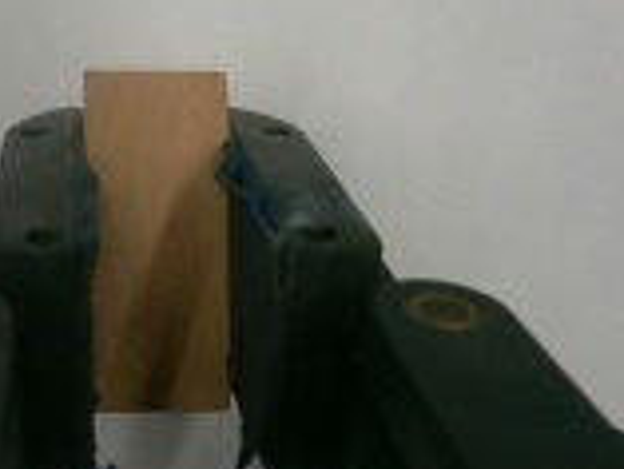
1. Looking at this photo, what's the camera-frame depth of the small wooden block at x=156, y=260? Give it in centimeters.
10 cm.
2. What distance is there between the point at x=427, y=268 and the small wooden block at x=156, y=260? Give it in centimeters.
4 cm.
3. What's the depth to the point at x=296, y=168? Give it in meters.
0.09 m.
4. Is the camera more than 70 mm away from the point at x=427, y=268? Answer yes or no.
Yes.
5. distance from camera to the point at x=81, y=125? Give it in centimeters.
10 cm.
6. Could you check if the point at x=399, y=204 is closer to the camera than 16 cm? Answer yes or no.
Yes.
